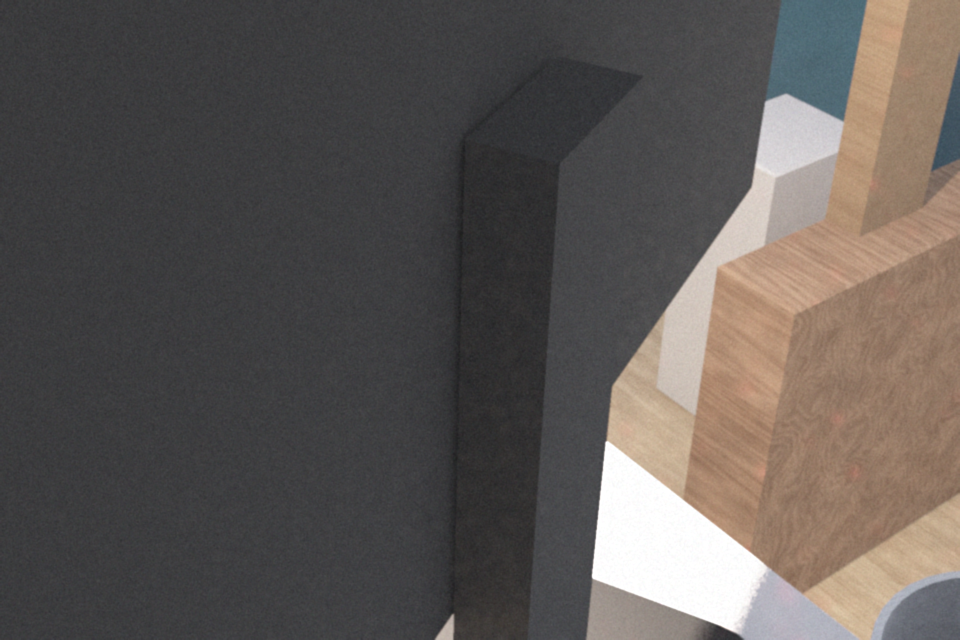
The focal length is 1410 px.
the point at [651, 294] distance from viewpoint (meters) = 0.550
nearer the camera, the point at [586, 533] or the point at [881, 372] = point at [586, 533]
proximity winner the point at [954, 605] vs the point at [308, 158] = point at [308, 158]
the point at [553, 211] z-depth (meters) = 0.340
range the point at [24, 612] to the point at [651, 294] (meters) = 0.352
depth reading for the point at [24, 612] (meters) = 0.234
